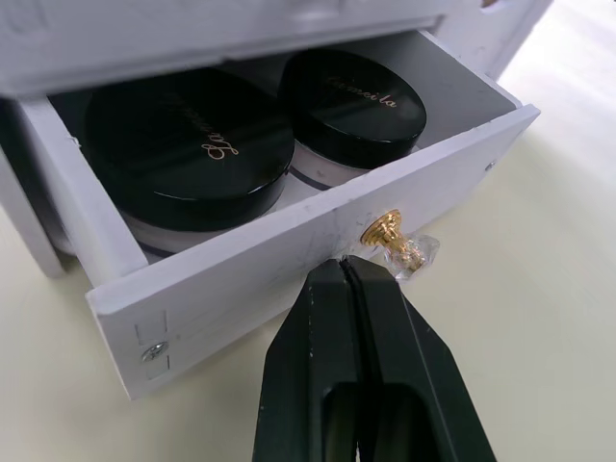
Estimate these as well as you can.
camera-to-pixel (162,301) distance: 62 mm
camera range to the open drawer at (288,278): 89 mm
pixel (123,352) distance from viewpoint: 67 mm
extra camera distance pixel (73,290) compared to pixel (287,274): 22 mm
